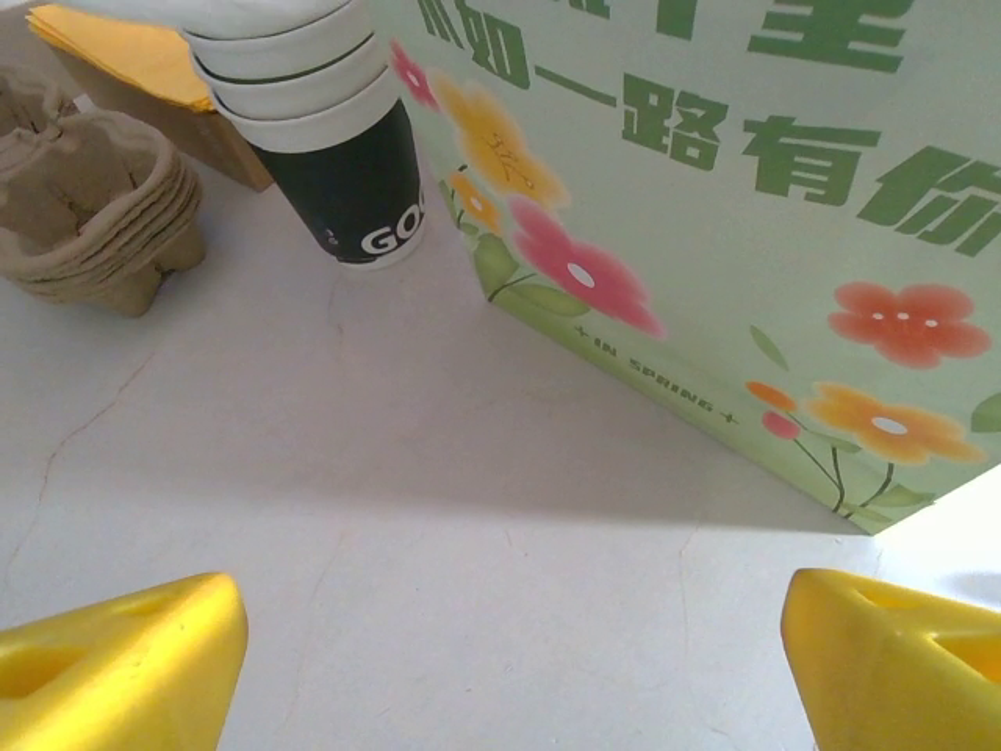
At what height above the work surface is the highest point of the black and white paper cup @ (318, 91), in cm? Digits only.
12.2
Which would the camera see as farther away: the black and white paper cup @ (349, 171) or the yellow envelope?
yellow envelope
